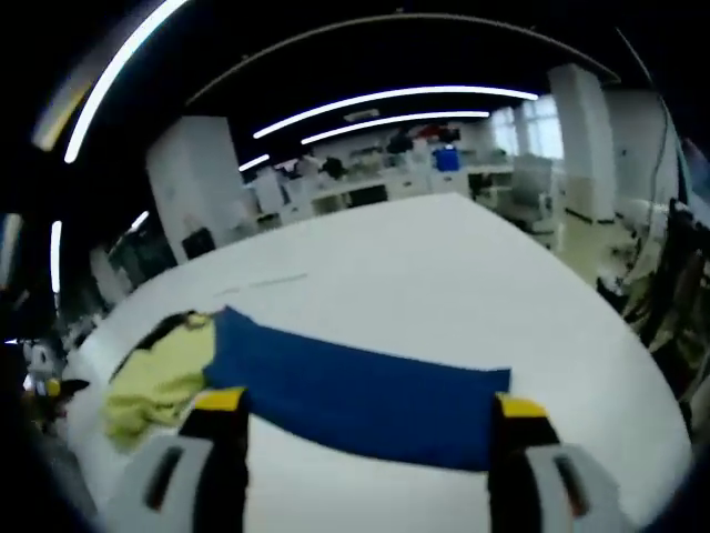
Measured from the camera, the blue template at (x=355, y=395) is 0.18 m away.
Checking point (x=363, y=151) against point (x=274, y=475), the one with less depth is point (x=274, y=475).
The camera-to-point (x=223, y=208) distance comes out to 2.57 m.
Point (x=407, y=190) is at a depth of 2.12 m.
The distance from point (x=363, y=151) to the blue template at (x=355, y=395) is 6.60 m.
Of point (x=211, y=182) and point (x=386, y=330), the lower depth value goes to point (x=386, y=330).
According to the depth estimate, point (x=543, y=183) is 1.53 m from the camera.
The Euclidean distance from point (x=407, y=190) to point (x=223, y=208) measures 2.36 m.
